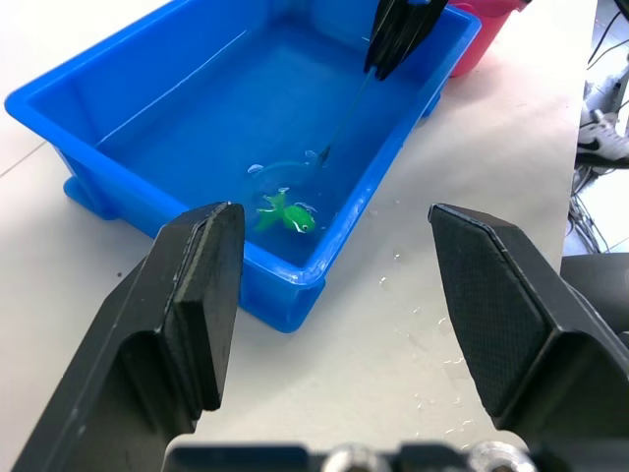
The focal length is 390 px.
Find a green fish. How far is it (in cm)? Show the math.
Position in the image: (298, 220)
Edge pixels: (257, 210), (308, 213)
Apparent size = sqrt((308 - 257)**2 + (213 - 210)**2) = 51 px
Real size ~ 3.1 cm
Depth = focal length * real size / apparent size = 390 * 3.1 / 51 = 23.7 cm
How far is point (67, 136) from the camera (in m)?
0.171
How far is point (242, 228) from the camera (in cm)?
9.4
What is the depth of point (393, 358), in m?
0.210
